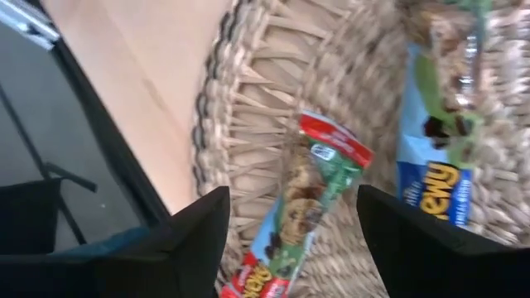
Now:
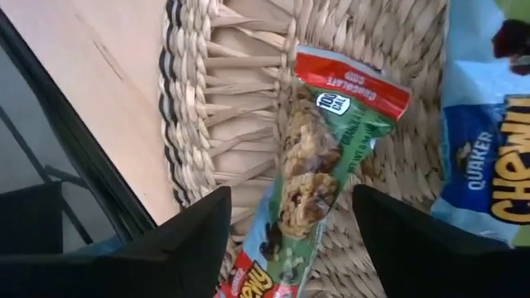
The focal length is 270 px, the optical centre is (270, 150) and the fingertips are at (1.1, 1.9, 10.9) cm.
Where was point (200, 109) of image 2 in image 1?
[224, 141]
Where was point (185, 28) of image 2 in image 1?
[220, 81]
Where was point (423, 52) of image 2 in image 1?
[387, 120]
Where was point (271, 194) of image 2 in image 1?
[275, 211]
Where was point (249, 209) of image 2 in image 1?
[256, 220]
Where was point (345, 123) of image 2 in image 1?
[330, 167]
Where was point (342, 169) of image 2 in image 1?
[327, 197]
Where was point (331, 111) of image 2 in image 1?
[321, 157]
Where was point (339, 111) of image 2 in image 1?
[327, 158]
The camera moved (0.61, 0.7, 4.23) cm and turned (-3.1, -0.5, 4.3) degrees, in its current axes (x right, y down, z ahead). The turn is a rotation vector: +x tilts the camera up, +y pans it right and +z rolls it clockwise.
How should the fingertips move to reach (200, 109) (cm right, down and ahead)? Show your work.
In image 1: (224, 141)
Lens distortion: small
Without the rotation = (224, 141) rotated by (3.1, 0.5, -4.3) degrees = (225, 130)
Shift in x = 225 - 200 = 25 px
Pixels from centre = 225 - 270 = -45 px
Depth = (focal length * move right - pixels from centre * move ahead) / shift = (270 * 0.61 - (-45) * 4.23) / 25 = (164.7 - (-190.35)) / 25 = 355.05 / 25 = 14.2 cm
Right of the camera = (x - centre x) * depth / focal length = (200 - 270) * 14.2 / 270 = -3.7 cm
Down from the camera = (y - centre y) * depth / focal length = (109 - 150) * 14.2 / 270 = -2.2 cm
From the fingertips = (right, down, depth) - fingertips = (-3.7, -2.2, 14.2) - (1.1, 1.9, 10.9) = (-4.8, -4.1, 3.3) cm
Is that point where the fingertips would close? no
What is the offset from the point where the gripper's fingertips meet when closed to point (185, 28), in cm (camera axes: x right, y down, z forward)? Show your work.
In image 1: (220, 81)
Lens distortion: small
Without the rotation = (220, 81) rotated by (3.1, 0.5, -4.3) degrees = (216, 69)
Shift in y = 69 - 28 = 41 px
Pixels from centre = 69 - 150 = -81 px
Depth = (focal length * move down - pixels from centre * move ahead) / shift = (270 * 0.7 - (-81) * 4.23) / 41 = (189 - (-342.63)) / 41 = 531.63 / 41 = 13.0 cm
Right of the camera = (x - centre x) * depth / focal length = (185 - 270) * 13.0 / 270 = -4.1 cm
Down from the camera = (y - centre y) * depth / focal length = (28 - 150) * 13.0 / 270 = -5.9 cm
From the fingertips = (right, down, depth) - fingertips = (-4.1, -5.9, 13.0) - (1.1, 1.9, 10.9) = (-5.2, -7.8, 2.1) cm
Is that point where the fingertips would close? no
